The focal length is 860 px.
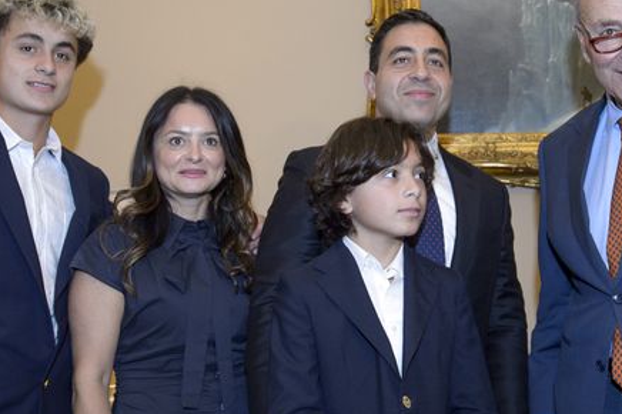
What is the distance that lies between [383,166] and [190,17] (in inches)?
72.2

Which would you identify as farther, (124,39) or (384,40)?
(124,39)

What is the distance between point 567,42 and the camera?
3.25m

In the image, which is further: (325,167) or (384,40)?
(384,40)

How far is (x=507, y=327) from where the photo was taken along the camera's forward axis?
2.18 meters

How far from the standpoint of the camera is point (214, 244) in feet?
7.04

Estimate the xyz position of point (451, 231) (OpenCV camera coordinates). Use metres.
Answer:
(0.36, 0.06, 2.17)

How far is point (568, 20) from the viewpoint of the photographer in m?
3.26

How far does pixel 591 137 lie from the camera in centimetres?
201

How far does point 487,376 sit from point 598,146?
1.98 feet

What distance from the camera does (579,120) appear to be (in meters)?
2.08

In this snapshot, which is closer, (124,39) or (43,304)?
(43,304)

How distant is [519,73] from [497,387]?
60.7 inches

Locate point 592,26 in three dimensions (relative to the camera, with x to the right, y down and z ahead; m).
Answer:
(0.62, -0.40, 1.89)

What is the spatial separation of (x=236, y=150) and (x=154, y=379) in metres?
0.60

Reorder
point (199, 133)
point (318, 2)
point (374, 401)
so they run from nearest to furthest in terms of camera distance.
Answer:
point (374, 401)
point (199, 133)
point (318, 2)

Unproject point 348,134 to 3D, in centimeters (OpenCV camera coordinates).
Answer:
(9, -16, 194)

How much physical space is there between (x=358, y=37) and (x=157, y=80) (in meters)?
0.81

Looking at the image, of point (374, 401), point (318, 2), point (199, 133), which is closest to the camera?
point (374, 401)

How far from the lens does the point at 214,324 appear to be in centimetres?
200

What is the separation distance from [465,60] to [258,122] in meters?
0.84

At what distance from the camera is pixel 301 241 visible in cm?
207

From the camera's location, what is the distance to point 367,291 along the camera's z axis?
1.82m
